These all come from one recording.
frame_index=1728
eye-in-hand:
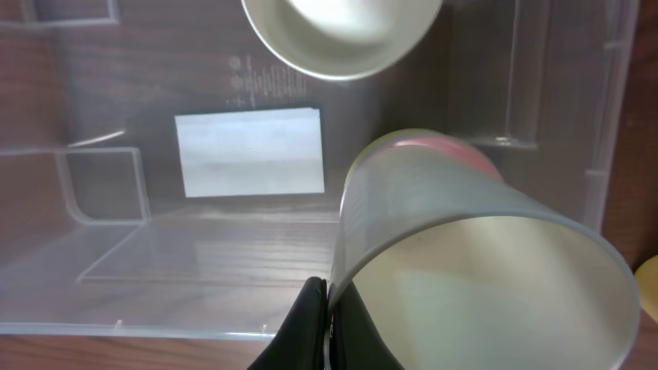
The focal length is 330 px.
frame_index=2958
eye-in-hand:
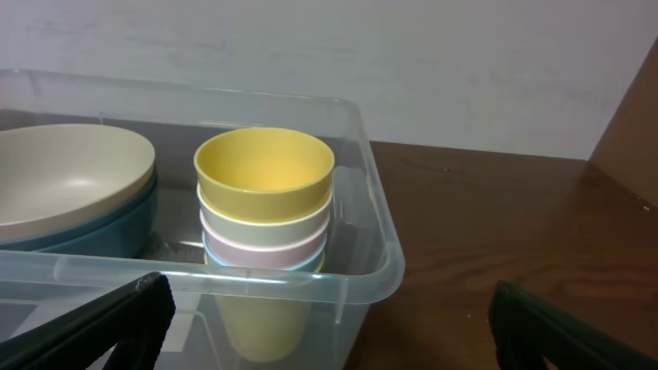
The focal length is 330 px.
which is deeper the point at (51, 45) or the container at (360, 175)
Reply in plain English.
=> The point at (51, 45), I'd say.
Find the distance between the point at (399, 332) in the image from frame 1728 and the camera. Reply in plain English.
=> Its depth is about 0.131 metres.
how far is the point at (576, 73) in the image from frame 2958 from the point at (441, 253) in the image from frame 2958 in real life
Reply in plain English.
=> ~0.443 metres
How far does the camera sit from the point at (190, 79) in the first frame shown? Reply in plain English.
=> The camera is 0.275 metres from the point at (190, 79) in the first frame shown.
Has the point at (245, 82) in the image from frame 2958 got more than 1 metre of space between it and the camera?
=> No
